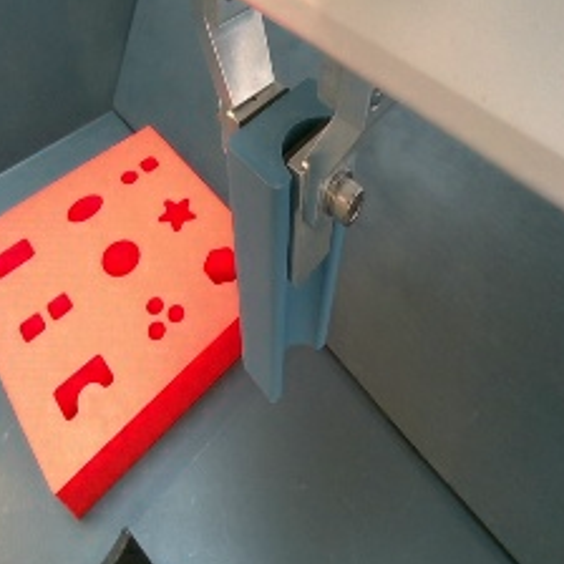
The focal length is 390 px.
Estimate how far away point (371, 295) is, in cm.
35.5
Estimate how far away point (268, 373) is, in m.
0.179
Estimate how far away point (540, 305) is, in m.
0.286
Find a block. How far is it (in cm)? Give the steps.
Position in the image: (101, 303)
Opposite edges: (43, 192), (178, 413)
Size in pixels = √((178 - 43)² + (413 - 192)²) = 259 px
Physical size ≈ 22.9 cm
Distance from the camera = focal length × physical size / size in pixels = 390 × 22.9 / 259 = 34.5 cm
